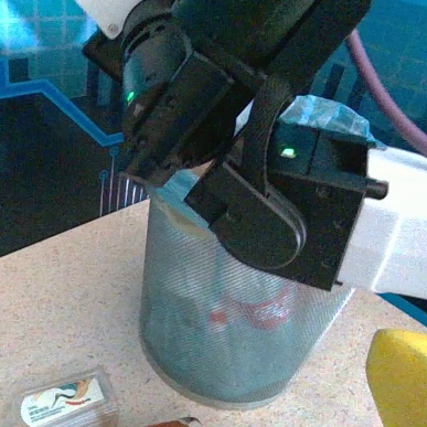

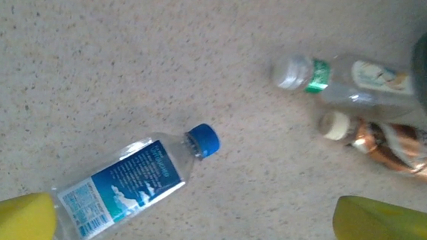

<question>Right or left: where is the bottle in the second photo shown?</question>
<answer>left</answer>
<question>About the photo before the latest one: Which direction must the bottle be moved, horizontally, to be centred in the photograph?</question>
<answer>right</answer>
